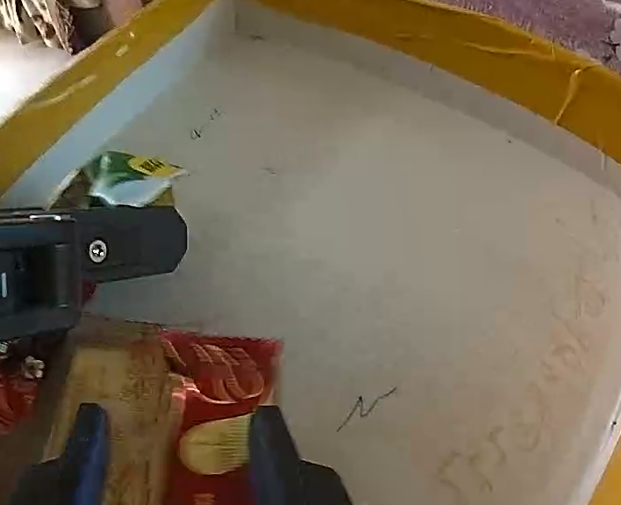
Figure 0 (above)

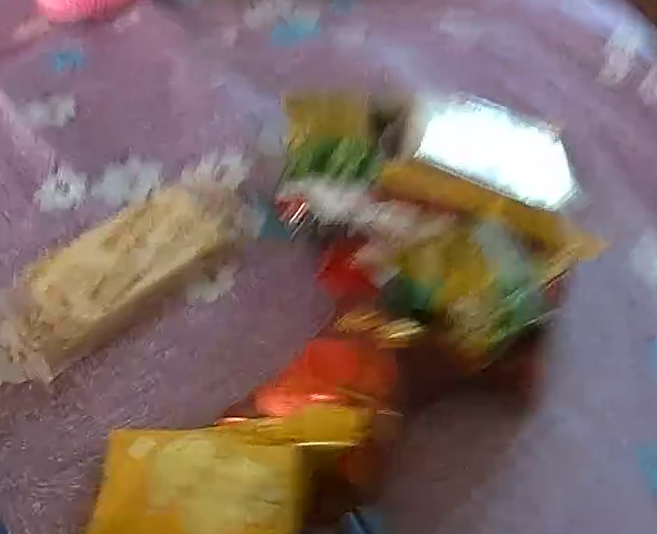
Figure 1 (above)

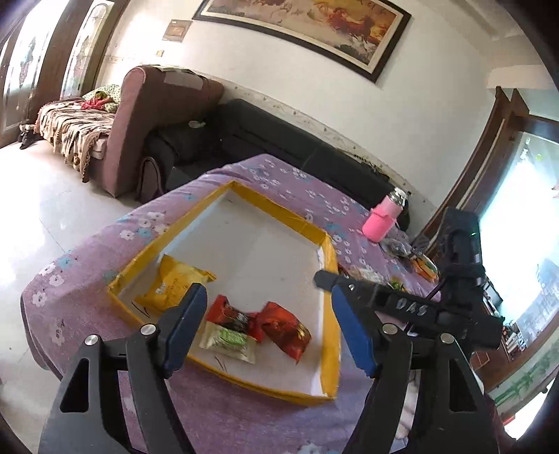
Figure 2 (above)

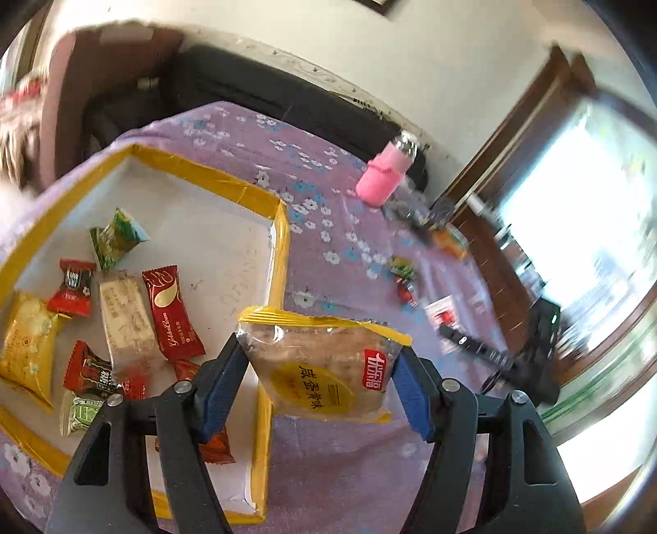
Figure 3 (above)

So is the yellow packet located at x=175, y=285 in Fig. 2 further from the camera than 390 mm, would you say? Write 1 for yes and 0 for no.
0
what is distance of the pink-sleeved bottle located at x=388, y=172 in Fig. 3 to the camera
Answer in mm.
494 mm.
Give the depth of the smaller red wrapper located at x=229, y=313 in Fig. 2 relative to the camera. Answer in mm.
211 mm.
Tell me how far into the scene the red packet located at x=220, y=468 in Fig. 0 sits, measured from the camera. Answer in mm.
130 mm.
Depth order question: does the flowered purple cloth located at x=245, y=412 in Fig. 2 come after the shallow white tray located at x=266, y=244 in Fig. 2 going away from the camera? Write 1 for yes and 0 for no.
0
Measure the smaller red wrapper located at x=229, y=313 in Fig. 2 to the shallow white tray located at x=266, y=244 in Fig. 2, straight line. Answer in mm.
166 mm.
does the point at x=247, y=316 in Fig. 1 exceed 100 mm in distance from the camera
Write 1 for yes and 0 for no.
1
